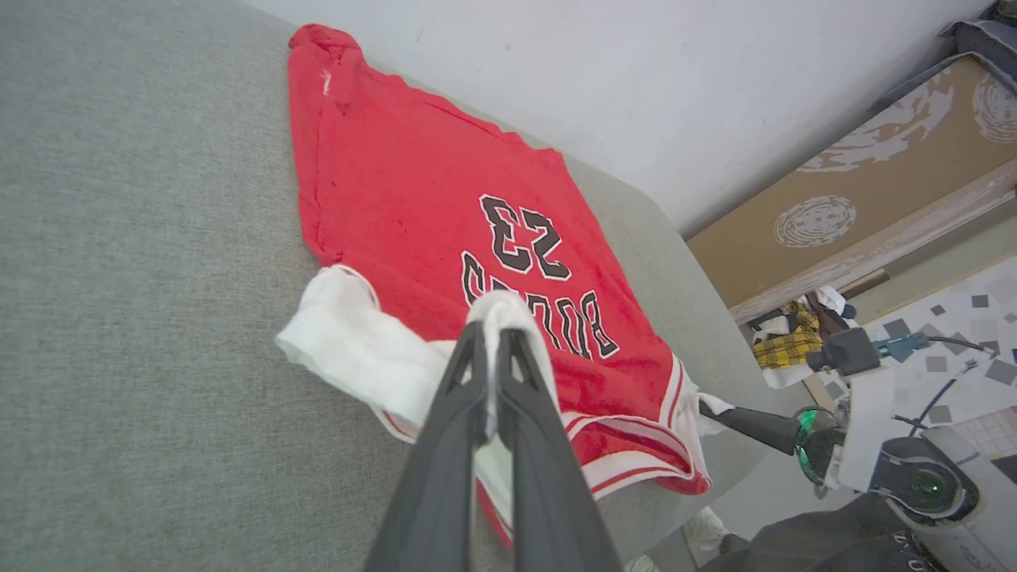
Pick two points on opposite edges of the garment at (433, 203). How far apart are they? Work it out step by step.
Physical size ≈ 43.8 cm
Edges: (289, 81), (695, 425)
Size in the image = √((695 − 289)² + (425 − 81)²) = 532 px
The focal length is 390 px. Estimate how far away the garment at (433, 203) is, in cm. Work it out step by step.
Distance = focal length × physical size ÷ size in the image = 390 × 43.8 ÷ 532 = 32.1 cm
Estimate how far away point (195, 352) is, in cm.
16.2
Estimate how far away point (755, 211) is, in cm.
111.3
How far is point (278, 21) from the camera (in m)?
0.34
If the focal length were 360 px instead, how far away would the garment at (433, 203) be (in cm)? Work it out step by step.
Distance = focal length × physical size ÷ size in the image = 360 × 43.8 ÷ 532 = 29.6 cm
